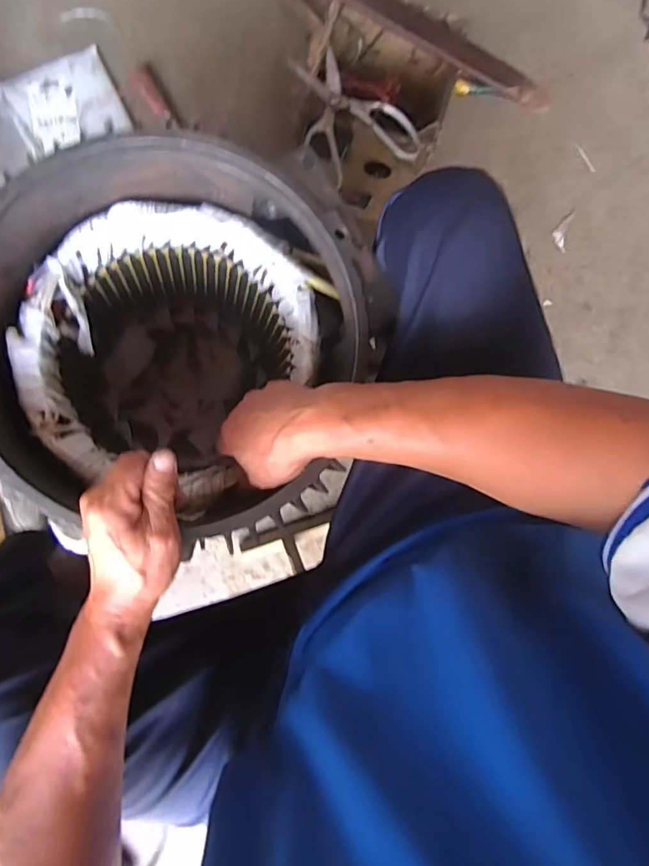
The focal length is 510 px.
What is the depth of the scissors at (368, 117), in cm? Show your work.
Edge pixels: (325, 46), (416, 164)
Physical size across the view ≈ 19.1 cm
Size in pixels = sqrt((416 - 325)^2 + (164 - 46)^2) = 149 px
Distance from the camera = focal length * physical size / size in pixels = 510 * 19.1 / 149 = 65.4 cm
